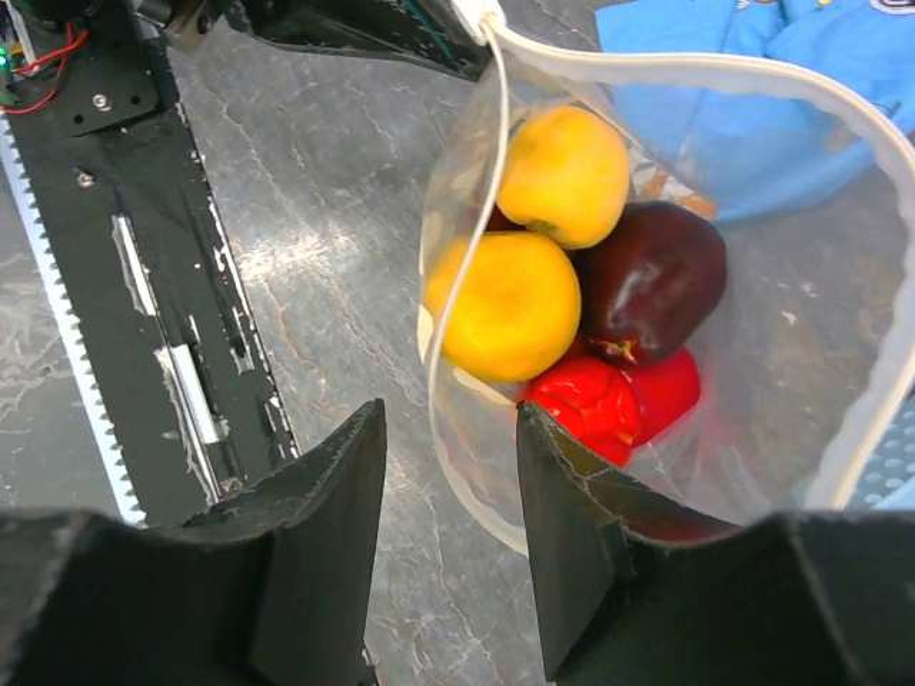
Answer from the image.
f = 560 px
Prompt: In the left-right direction, how far is the yellow fruit at (564, 189) from the fingers? Use a full sentence.
Response: To line the gripper up with the yellow fruit at (564, 189), it needs to move 4.8 centimetres to the right.

Prompt: In the left-right direction, how far is the red fruit at (586, 393) from the fingers? Use a full sentence.
Response: To line the gripper up with the red fruit at (586, 393), it needs to move 6.3 centimetres to the right.

Prompt: In the left-right direction, how far is the dark maroon fruit at (652, 279) from the fingers? Use a full sentence.
Response: To line the gripper up with the dark maroon fruit at (652, 279), it needs to move 9.0 centimetres to the right.

Prompt: How far ahead of the fingertips is the yellow fruit at (564, 189), measured along the gripper's pointing direction? Use a full sentence.
Response: Counting only the direction the gripper points, the yellow fruit at (564, 189) is ahead of the jaw tips by 12.3 centimetres.

Prompt: fingertips to the dark maroon fruit at (652, 279), forward component along the approach axis only? Use a full sentence.
Response: Depth-wise, along the approach, the dark maroon fruit at (652, 279) lies in front of the fingers by 9.9 centimetres.

